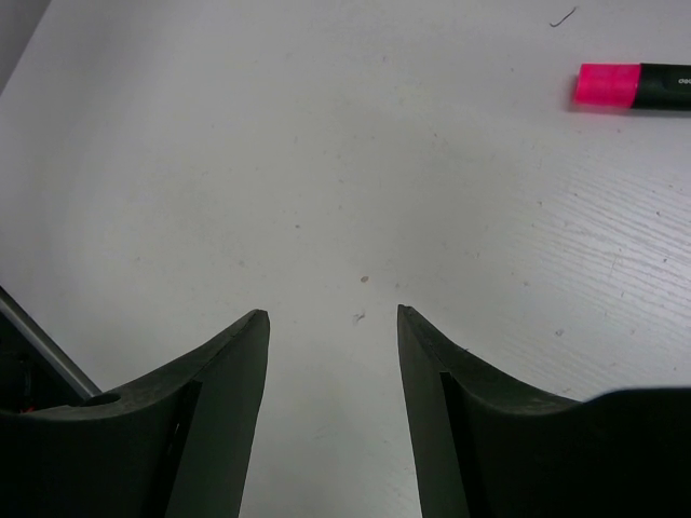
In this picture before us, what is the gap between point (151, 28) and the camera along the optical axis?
434mm

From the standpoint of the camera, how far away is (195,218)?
369 millimetres

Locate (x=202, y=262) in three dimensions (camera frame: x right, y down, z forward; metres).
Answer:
(-0.122, 0.000, 0.358)

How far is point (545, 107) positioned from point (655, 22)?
0.263 ft

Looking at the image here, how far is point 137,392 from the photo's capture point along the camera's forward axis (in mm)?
78

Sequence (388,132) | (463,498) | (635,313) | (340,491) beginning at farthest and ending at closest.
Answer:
1. (388,132)
2. (340,491)
3. (635,313)
4. (463,498)

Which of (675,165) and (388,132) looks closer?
(675,165)

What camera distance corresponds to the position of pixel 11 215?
0.46 metres

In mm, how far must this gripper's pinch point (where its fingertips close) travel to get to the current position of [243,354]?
45

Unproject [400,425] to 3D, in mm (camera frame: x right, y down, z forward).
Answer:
(34, 107, 278)

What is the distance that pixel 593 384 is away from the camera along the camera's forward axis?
0.24m

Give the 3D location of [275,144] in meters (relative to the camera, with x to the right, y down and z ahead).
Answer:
(-0.059, -0.098, 0.353)

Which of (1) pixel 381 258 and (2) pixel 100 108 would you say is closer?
(1) pixel 381 258

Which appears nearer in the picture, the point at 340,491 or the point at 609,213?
the point at 609,213

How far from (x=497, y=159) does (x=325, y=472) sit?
24.2 cm

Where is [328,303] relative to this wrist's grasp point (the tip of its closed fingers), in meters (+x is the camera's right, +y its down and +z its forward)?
(-0.008, 0.011, 0.162)

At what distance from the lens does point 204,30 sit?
40.6 cm

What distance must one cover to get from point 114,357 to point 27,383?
0.313 feet

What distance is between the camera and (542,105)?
0.922ft

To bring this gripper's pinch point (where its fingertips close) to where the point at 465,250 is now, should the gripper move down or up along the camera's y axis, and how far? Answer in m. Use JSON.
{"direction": "up", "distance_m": 0.027}

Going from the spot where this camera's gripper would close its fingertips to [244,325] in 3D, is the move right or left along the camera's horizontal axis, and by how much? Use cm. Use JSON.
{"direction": "left", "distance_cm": 2.5}

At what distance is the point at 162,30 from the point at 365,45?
0.752 ft

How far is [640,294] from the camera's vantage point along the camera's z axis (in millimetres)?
243

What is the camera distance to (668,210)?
0.804ft

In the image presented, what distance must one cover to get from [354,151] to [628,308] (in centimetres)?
20.9

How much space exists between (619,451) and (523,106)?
0.30m

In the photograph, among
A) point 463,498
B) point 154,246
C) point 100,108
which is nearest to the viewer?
point 463,498
